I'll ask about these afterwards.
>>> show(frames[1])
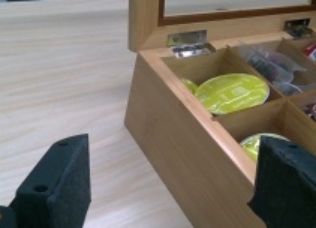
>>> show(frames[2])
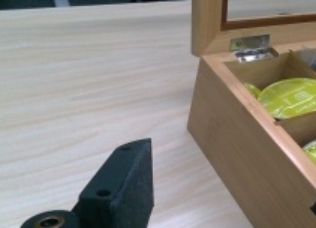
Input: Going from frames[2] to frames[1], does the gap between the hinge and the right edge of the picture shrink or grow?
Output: grow
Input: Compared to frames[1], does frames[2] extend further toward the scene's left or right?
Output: left
